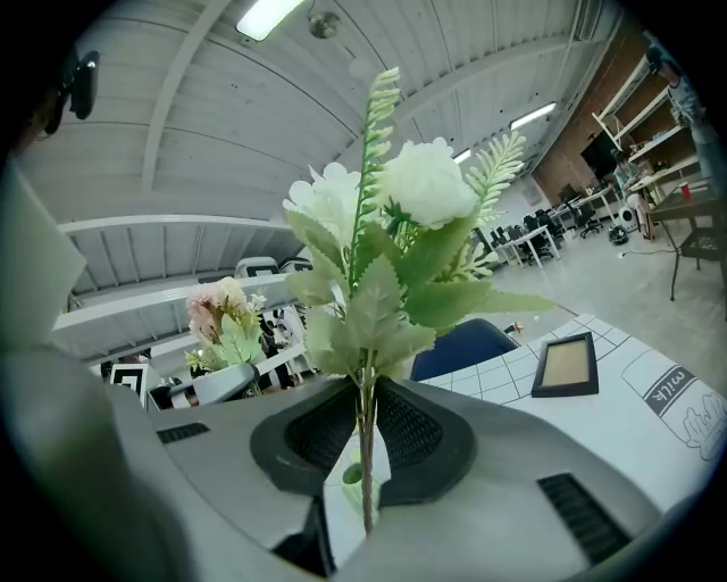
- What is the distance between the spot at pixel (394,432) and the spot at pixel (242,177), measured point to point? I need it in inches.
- 94.2 inches
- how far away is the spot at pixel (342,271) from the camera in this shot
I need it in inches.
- 3.9 inches
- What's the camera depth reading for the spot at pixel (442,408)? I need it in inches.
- 2.4 inches
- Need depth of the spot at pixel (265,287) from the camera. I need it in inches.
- 35.7 inches
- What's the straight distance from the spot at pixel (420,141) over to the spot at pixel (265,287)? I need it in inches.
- 115.9 inches
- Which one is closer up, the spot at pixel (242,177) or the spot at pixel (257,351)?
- the spot at pixel (257,351)
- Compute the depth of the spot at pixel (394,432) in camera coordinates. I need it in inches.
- 3.0 inches
